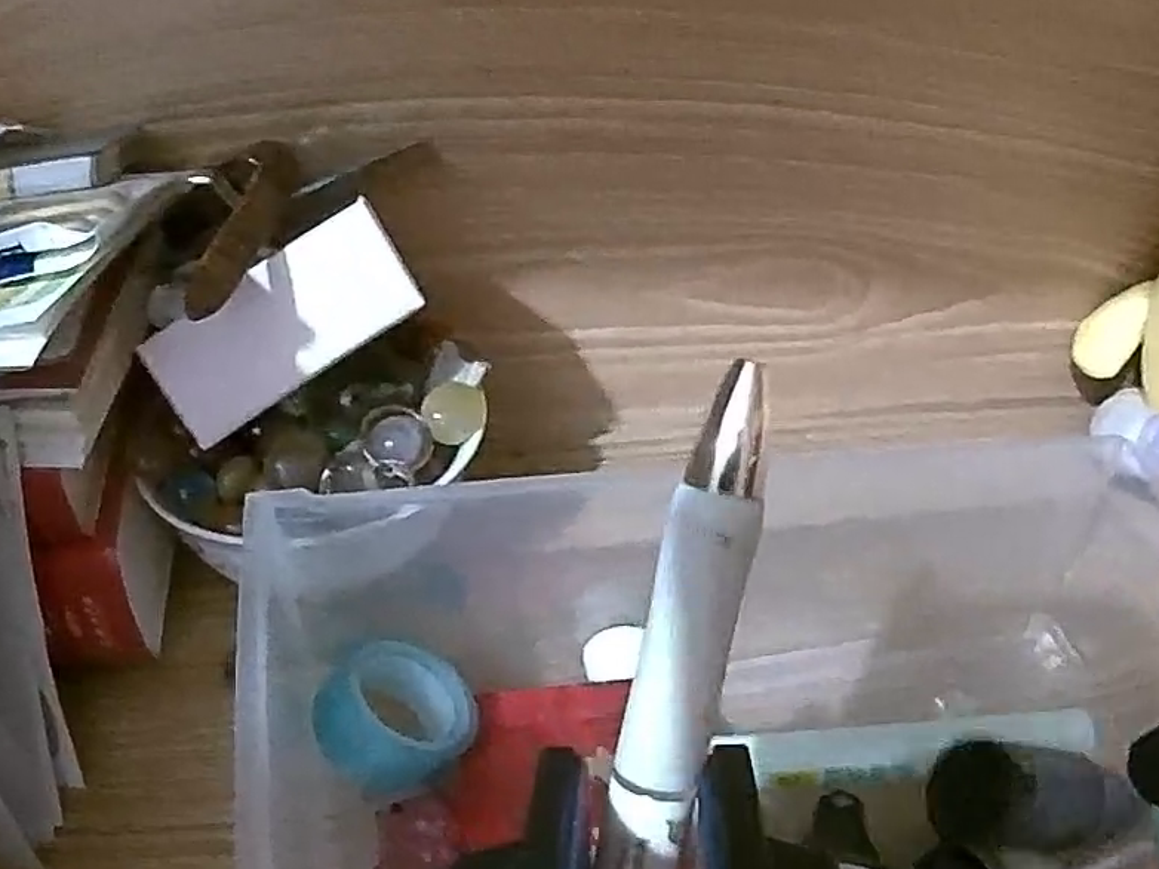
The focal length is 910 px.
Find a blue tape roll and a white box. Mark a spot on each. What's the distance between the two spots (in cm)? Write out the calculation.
Blue tape roll: pixel (396, 714), depth ≈ 21.9 cm
White box: pixel (283, 316), depth ≈ 21.4 cm
Offset in the image plane ≈ 10.5 cm
Depth offset = 21.9 - 21.4 = 0.5 cm
Distance = sqrt(offset in the image plane^2 + depth offset^2) = sqrt(10.5^2 + 0.5^2) = 10.5 cm
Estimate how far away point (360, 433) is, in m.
0.243
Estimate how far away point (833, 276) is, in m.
0.340
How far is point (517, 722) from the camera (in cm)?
23.0
